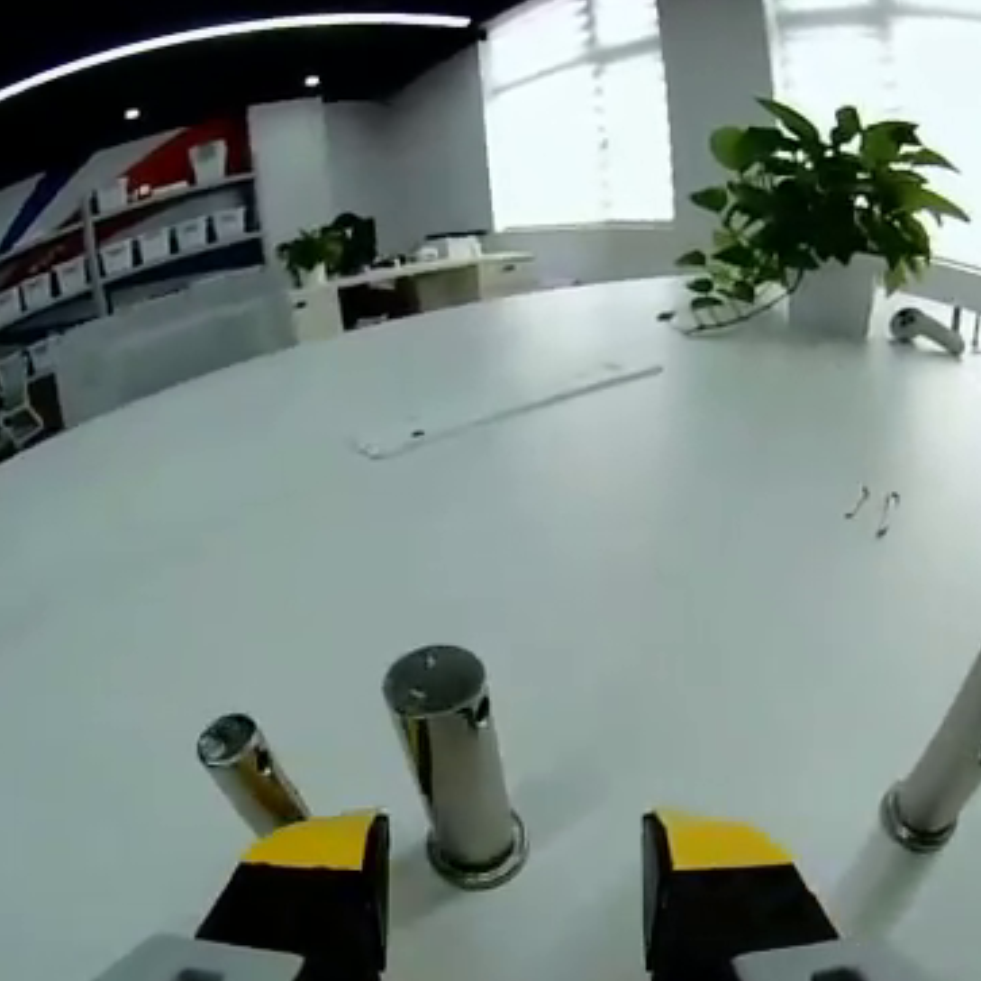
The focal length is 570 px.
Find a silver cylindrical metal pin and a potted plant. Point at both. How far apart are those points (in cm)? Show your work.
Silver cylindrical metal pin: pixel (433, 690), depth ≈ 10.2 cm
Potted plant: pixel (812, 206), depth ≈ 56.0 cm
Offset across the image ≈ 64.8 cm
Depth offset = 56.0 - 10.2 = 45.8 cm
Total distance = √(offset across the image² + depth offset²) = √(64.8² + 45.8²) = 79.4 cm
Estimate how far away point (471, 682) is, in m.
0.10
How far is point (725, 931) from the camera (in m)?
0.07
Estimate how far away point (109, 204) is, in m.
3.12
